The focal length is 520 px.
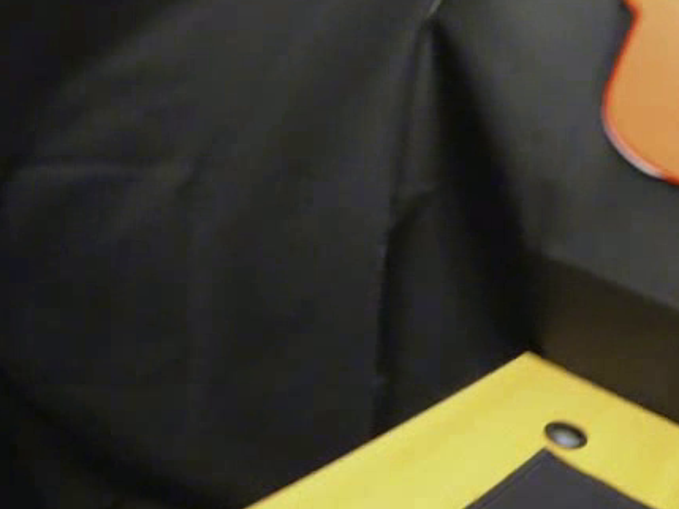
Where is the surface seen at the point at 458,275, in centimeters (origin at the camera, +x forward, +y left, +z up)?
(72.1, -17.2, -3.5)

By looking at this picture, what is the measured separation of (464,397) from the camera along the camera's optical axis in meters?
0.560

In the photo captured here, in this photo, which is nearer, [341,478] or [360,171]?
[341,478]

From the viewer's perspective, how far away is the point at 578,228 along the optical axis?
54.4 centimetres

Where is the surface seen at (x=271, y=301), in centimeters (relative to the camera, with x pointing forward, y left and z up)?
(73.1, 10.0, -7.1)

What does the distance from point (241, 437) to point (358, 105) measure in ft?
1.908

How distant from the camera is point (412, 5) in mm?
646

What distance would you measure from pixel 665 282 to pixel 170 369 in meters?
0.695

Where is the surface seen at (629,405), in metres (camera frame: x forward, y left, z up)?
(0.535, -0.358, -0.219)

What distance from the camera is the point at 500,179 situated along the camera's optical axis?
622mm

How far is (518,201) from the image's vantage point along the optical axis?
60.3 cm

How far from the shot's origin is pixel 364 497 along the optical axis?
15.63 inches

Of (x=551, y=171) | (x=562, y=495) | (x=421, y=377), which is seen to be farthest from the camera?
(x=421, y=377)

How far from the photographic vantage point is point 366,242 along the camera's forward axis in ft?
2.394

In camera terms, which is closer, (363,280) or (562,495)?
(562,495)

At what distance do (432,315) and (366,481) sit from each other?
380 mm

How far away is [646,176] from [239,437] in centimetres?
72.6

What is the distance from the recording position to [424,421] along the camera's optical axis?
0.512 meters

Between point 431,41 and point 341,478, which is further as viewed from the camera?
point 431,41

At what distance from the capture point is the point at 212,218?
0.683 m

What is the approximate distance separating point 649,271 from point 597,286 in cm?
7.1

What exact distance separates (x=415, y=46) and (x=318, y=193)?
0.264 metres

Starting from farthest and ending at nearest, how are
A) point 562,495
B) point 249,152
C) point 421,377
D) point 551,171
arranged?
point 421,377 > point 249,152 > point 551,171 > point 562,495
